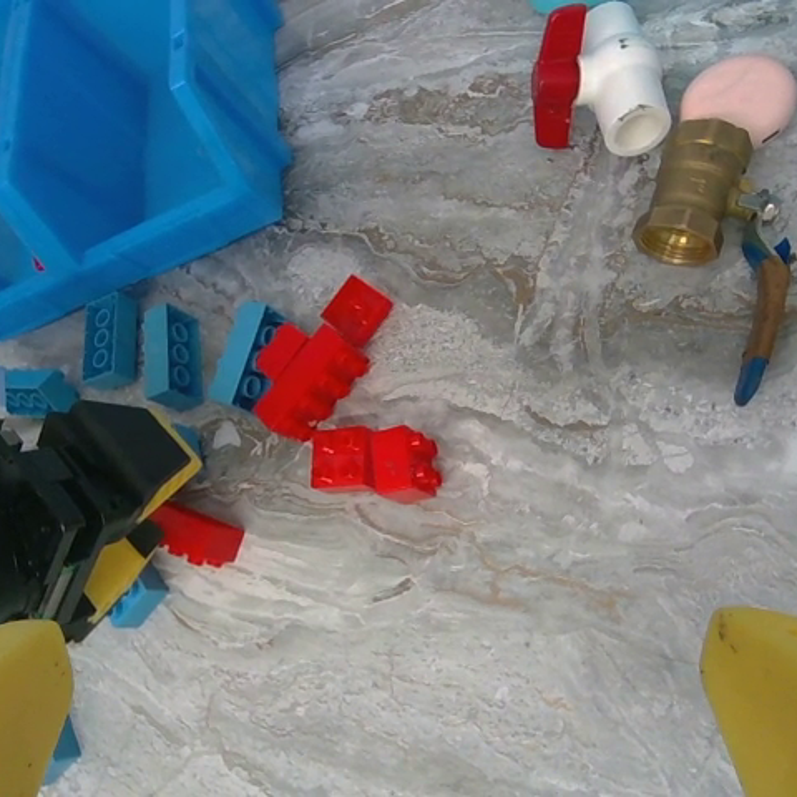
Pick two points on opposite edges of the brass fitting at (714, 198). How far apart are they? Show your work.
Real size ≈ 4.5 cm
Edge pixels: (656, 178), (753, 212)
Size in the image = √((753 - 656)² + (212 - 178)²) = 103 px
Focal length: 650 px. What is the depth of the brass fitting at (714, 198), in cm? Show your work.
Depth = focal length × real size / size in the image = 650 × 4.5 / 103 = 28.4 cm
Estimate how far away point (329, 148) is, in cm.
43.8
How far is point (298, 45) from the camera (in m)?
0.49
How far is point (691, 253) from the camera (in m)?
0.30
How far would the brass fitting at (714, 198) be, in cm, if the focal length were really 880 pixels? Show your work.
Depth = focal length × real size / size in the image = 880 × 4.5 / 103 = 38.4 cm
